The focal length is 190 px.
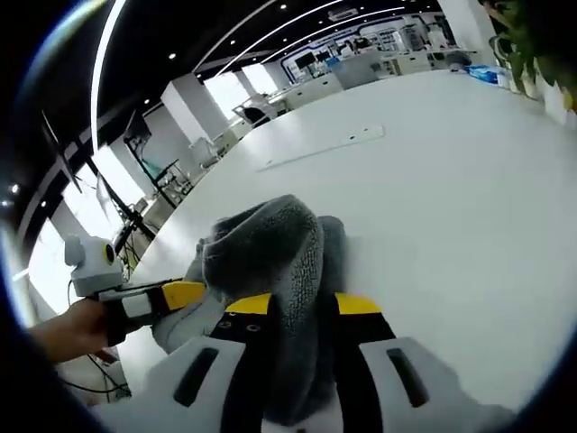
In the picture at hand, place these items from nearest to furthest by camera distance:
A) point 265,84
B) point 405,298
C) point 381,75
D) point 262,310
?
point 262,310
point 405,298
point 381,75
point 265,84

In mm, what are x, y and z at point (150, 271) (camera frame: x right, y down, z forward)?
(-388, 159, 368)

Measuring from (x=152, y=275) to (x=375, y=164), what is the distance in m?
0.513

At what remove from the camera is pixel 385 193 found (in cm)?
18.8

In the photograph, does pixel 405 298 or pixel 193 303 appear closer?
pixel 405 298

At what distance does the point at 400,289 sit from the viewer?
0.377 ft

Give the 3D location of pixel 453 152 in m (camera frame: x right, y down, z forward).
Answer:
(0.195, -0.073, 0.172)

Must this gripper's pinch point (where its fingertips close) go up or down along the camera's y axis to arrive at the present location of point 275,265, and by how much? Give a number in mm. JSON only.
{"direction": "up", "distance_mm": 19}

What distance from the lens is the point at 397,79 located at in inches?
21.22

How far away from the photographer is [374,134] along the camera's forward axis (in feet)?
0.958

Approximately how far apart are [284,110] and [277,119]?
6.935 ft

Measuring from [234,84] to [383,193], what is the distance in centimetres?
643.4

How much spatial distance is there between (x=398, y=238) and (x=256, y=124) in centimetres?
241.5

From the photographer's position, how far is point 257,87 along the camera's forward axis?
5415mm

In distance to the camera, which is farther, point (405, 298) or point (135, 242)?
point (135, 242)

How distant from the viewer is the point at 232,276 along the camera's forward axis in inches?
5.18

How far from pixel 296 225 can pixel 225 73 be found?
6.610 metres

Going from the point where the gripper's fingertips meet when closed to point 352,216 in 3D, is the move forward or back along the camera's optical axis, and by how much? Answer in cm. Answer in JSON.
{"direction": "forward", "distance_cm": 6.2}

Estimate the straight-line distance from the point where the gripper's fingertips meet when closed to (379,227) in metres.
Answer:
0.082

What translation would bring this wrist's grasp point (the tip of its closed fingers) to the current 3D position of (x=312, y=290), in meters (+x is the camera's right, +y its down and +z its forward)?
(-0.003, -0.009, -0.023)

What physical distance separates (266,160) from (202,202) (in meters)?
0.220

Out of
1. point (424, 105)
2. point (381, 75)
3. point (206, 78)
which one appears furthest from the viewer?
point (206, 78)

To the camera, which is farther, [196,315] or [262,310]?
[196,315]

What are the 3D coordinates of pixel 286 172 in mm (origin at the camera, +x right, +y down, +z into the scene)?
(-22, -69, 346)

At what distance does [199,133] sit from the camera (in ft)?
12.120

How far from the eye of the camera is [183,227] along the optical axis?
43.4 cm

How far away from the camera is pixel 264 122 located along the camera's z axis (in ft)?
7.504
